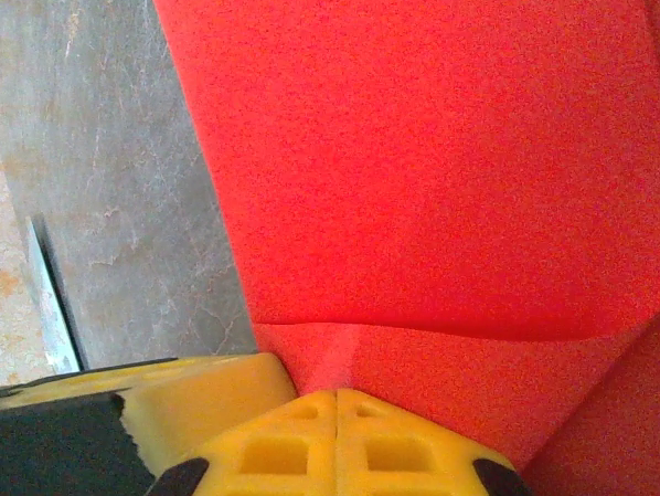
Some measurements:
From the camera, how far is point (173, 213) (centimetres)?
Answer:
14.7
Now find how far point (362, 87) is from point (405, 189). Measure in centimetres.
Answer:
1.9
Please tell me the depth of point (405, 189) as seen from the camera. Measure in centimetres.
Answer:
7.0
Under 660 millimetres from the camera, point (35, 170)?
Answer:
Yes
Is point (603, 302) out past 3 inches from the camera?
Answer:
No
